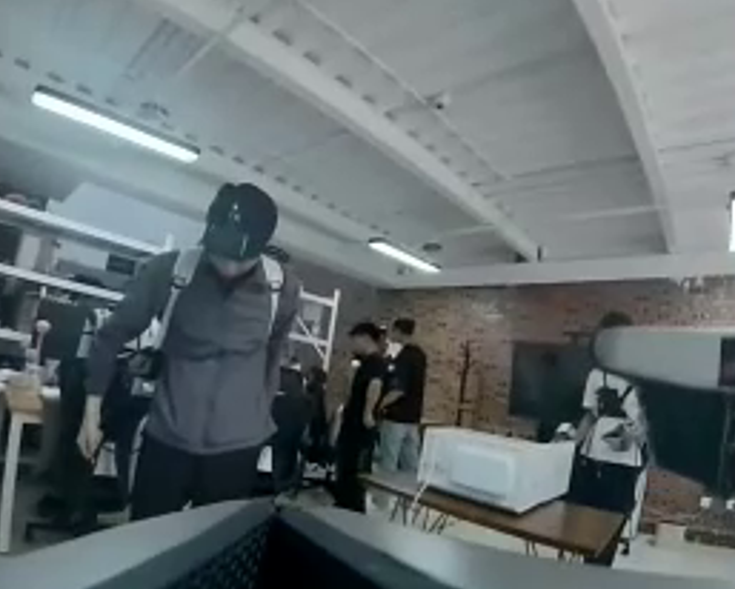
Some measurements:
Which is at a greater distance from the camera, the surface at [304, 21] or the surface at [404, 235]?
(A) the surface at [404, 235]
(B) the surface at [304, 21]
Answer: A
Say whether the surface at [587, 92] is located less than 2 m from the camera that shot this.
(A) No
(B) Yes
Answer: A
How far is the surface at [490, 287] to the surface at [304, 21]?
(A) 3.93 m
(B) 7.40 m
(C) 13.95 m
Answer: A
